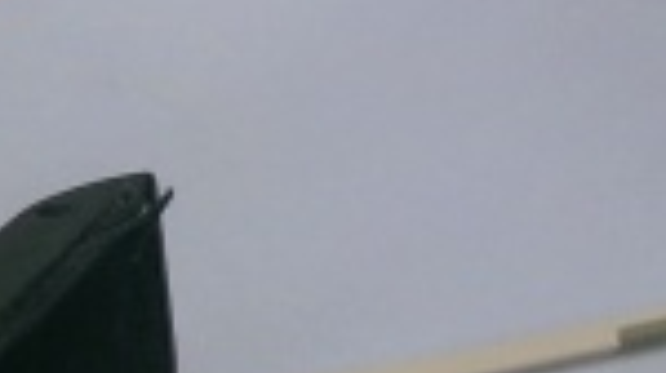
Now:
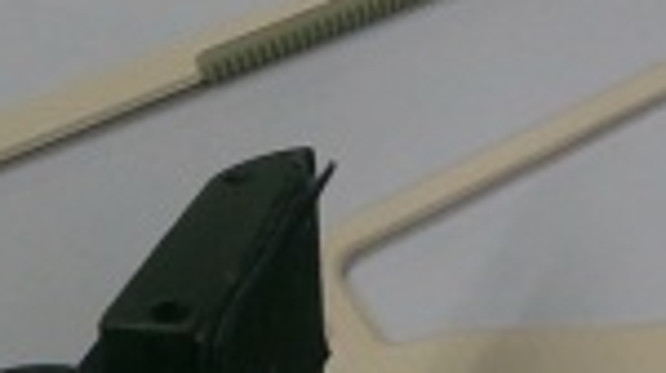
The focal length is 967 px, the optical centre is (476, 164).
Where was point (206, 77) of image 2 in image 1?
[623, 346]
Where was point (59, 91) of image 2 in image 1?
[527, 337]
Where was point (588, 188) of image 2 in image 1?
out of view
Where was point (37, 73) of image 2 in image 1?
[512, 321]
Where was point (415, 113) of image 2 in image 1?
out of view
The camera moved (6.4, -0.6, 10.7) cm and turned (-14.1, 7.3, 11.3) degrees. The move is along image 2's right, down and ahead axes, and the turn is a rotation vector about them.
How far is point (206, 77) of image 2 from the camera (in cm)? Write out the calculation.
Match in image 1: (623, 346)
Lens distortion: small
Corrected for the turn = (623, 346) rotated by (14.1, -7.3, -11.3) degrees = (507, 87)
Disparity in x = 507 - 206 = 301 px
Pixels from centre = 507 - 476 = 31 px
Depth = (focal length * move right - pixels from centre * move ahead) / disparity = (967 * 6.4 - 31 * 10.7) / 301 = (6188.8 - 331.7) / 301 = 5857.1 / 301 = 19.5 cm
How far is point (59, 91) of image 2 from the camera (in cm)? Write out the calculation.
Match in image 1: (527, 337)
Lens distortion: small
Corrected for the turn = (527, 337) rotated by (14.1, -7.3, -11.3) degrees = (413, 97)
Disparity in x = 413 - 59 = 354 px
Pixels from centre = 413 - 476 = -63 px
Depth = (focal length * move right - pixels from centre * move ahead) / disparity = (967 * 6.4 - (-63) * 10.7) / 354 = (6188.8 - (-674.1)) / 354 = 6862.9 / 354 = 19.4 cm
